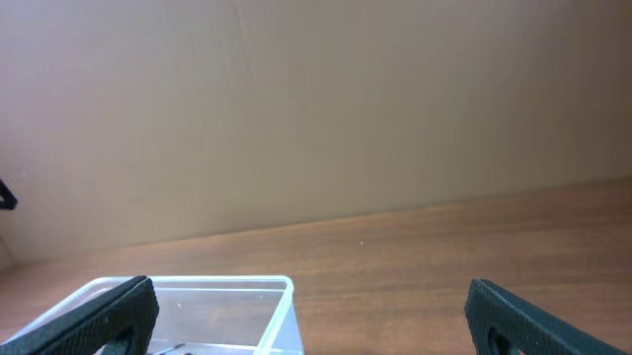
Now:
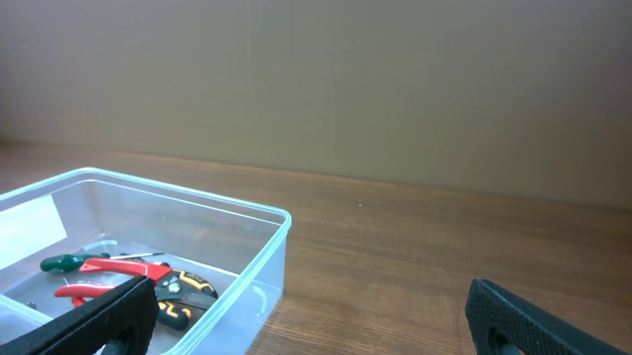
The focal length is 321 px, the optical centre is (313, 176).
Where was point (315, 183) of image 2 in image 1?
[315, 232]
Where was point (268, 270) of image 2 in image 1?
[283, 336]
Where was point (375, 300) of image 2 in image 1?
[394, 338]
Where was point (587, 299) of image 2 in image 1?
[596, 283]
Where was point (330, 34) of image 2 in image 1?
[292, 94]
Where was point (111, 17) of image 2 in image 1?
[94, 130]
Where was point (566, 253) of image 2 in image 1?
[567, 241]
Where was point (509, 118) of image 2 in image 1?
[475, 126]
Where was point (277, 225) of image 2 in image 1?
[282, 291]
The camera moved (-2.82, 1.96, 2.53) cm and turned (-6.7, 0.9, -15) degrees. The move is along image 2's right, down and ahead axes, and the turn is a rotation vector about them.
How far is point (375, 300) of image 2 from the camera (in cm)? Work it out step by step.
Same point in image 1: (394, 338)
Lens distortion: small
Without the rotation = (394, 338) rotated by (6.7, -0.9, 15) degrees = (347, 307)
Disparity in x = 347 - 375 = -28 px
Pixels from centre = 347 - 313 = 34 px
Depth = (focal length * move right - pixels from centre * move ahead) / disparity = (321 * (-2.82) - 34 * 2.53) / (-28) = (-905.22 - 86.02) / (-28) = -991.24 / (-28) = 35.4 cm
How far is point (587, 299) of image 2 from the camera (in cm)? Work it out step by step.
Same point in image 1: (596, 283)
Lens distortion: small
Without the rotation = (596, 283) rotated by (6.7, -0.9, 15) degrees = (545, 306)
Disparity in x = 545 - 587 = -42 px
Pixels from centre = 545 - 313 = 232 px
Depth = (focal length * move right - pixels from centre * move ahead) / disparity = (321 * (-2.82) - 232 * 2.53) / (-42) = (-905.22 - 586.96) / (-42) = -1492.18 / (-42) = 35.5 cm
